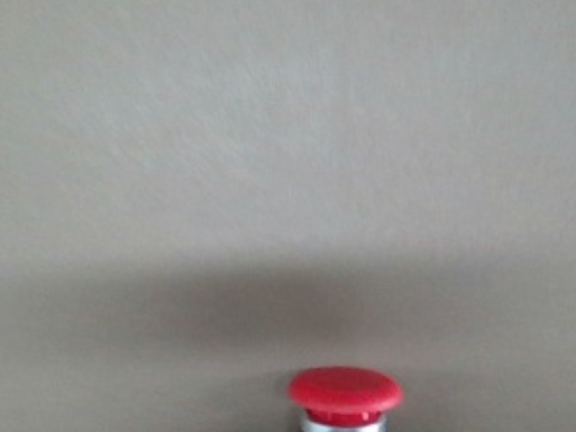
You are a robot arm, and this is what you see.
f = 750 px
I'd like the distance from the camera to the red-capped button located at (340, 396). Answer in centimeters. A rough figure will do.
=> approximately 26 cm
